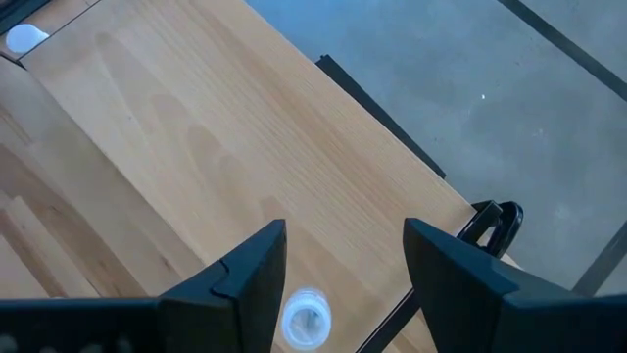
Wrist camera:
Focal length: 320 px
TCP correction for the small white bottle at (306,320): left by 19 millimetres / down by 100 millimetres
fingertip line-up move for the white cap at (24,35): left by 294 millimetres / up by 76 millimetres
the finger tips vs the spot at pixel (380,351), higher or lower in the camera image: higher
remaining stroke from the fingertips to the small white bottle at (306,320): 60 millimetres
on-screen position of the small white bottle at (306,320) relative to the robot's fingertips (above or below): below
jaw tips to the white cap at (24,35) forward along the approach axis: 232 millimetres
